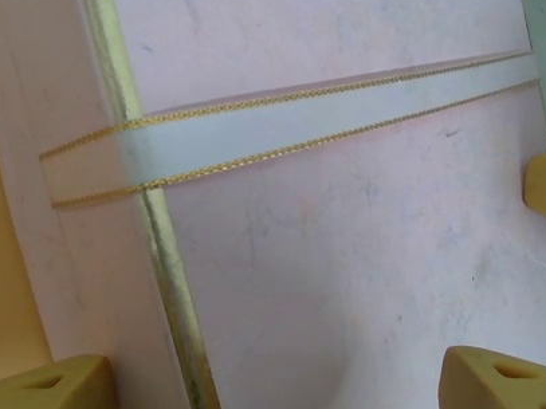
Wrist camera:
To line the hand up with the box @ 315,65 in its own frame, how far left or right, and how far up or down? right by 0.008 metres, up by 0.048 metres
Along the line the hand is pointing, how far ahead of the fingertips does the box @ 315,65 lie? 0.032 metres
